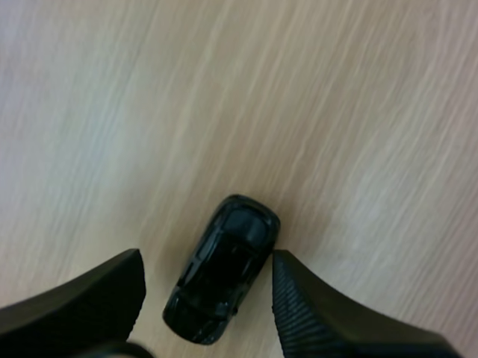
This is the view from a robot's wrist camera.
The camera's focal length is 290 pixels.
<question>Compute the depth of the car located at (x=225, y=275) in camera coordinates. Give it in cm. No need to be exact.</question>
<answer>The estimated depth of the car located at (x=225, y=275) from the camera is 12 centimeters.</answer>
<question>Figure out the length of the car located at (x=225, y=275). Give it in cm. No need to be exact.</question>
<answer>Along its longest axis, the car located at (x=225, y=275) measures 7 centimeters.</answer>
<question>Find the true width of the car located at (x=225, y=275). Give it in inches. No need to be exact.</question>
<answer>The physical width of the car located at (x=225, y=275) comes out to 1 inch.</answer>
